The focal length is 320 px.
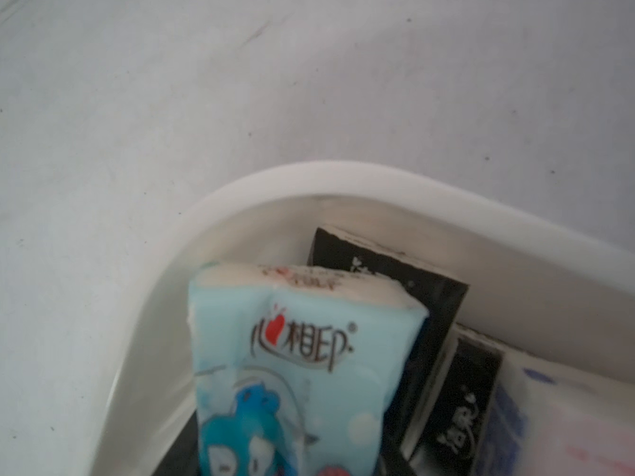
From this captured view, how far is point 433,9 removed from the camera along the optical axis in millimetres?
115

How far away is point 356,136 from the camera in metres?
0.12

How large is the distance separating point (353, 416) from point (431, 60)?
0.11m

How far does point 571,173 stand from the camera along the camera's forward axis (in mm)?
113

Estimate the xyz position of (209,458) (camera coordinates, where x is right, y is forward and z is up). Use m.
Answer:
(-0.022, 0.063, -0.042)

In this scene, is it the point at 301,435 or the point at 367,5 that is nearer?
the point at 301,435

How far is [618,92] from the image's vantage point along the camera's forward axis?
110 mm

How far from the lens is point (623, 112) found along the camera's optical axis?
0.362 ft

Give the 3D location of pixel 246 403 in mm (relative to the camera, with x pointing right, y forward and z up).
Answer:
(-15, 64, -31)

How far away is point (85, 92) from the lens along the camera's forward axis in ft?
0.44

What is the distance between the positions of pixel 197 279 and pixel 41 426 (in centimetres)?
16.9

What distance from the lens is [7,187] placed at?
5.62 inches

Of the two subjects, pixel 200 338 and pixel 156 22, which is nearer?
pixel 200 338

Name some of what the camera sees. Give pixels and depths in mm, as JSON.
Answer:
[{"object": "teal cartoon pack", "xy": [299, 370], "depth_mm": 64}]

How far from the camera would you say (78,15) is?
0.430 feet

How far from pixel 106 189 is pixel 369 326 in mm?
134
